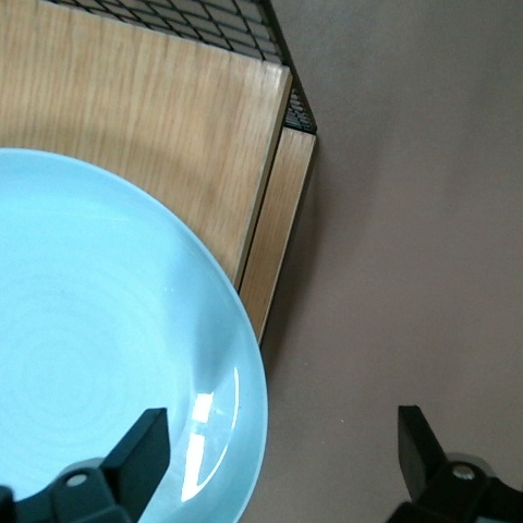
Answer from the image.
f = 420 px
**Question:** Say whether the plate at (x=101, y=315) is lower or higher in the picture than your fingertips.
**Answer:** In the picture, the plate at (x=101, y=315) appears higher than the fingertips.

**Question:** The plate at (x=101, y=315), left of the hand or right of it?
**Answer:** The answer is left.

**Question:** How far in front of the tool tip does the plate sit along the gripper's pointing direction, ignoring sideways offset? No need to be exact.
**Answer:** 10 mm along the approach axis.

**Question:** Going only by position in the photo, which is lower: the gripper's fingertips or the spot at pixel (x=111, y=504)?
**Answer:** The spot at pixel (x=111, y=504) is lower in the photo.

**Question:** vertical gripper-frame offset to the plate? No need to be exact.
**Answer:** Just 38 mm up.

